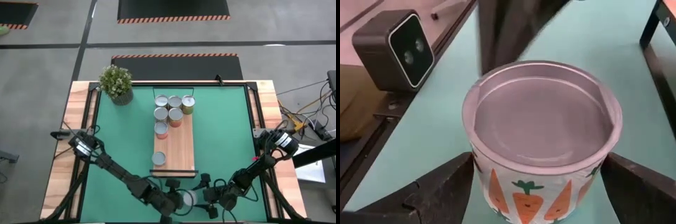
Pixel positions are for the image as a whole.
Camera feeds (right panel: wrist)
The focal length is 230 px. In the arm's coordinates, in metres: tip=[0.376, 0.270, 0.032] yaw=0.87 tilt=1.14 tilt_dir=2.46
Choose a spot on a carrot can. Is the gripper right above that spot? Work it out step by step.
Carrot can: at (541, 141)
Spot straight below the gripper: (543, 166)
Offset right in the image ~ -0.002 m
Offset up in the image ~ -0.001 m
Image right, in the arm's axes = (cos(yaw), sin(yaw)) = (cos(0.87), sin(0.87)) = (0.645, 0.764)
Image up, in the arm's axes = (-sin(yaw), cos(yaw)) = (-0.764, 0.645)
Move = offset right * image right + offset up * image up = -0.002 * (0.645, 0.764) + (-0.001) * (-0.764, 0.645) = (-0.001, -0.002) m
New position = tip + move = (0.376, 0.270) + (-0.001, -0.002) = (0.375, 0.268) m
Length of the move = sqrt((-0.001)**2 + (-0.002)**2) = 0.002 m
Lined up (within 0.02 m)? 0.002 < 0.02, so yes
